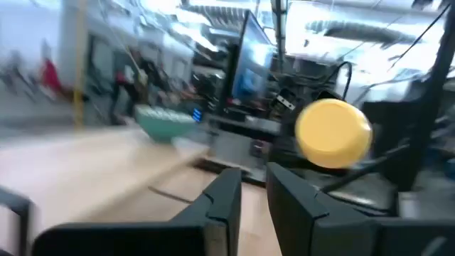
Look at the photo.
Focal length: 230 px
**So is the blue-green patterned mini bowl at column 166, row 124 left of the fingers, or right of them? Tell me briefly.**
Left, as far as I can tell.

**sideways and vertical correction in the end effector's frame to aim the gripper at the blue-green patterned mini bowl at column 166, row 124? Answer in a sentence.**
The gripper should go 0.135 m left and 0.087 m down.

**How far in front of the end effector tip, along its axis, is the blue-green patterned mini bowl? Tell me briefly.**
Roughly 0.333 m.

